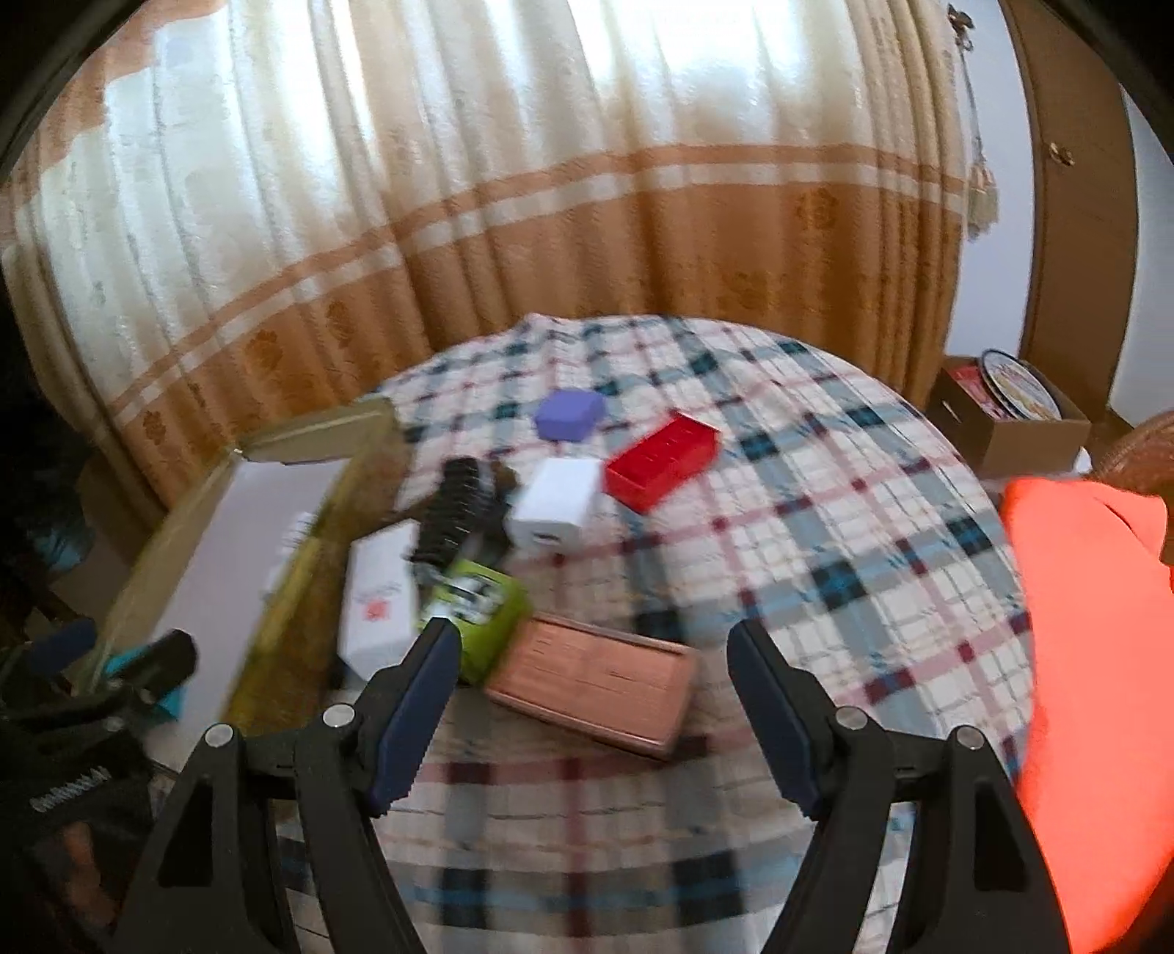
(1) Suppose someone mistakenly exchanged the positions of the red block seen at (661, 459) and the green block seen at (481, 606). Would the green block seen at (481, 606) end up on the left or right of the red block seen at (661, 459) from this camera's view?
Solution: right
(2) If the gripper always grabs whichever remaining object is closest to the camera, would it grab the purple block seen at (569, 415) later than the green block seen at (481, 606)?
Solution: yes
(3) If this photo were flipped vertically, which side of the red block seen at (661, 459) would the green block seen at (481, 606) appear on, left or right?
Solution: left
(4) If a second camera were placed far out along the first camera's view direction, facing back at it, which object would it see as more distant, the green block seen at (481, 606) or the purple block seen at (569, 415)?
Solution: the green block
